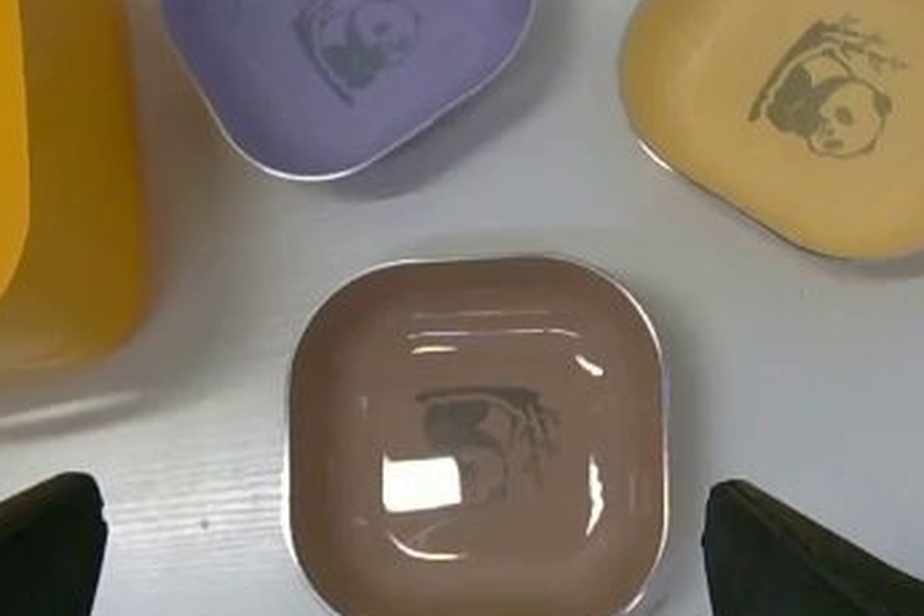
To bring the tool in line with the brown plate at pixel (478, 400), nudge it right.
Ignoring sideways offset, the brown plate at pixel (478, 400) is ahead of the fingertips along the tool axis by 18.4 centimetres.
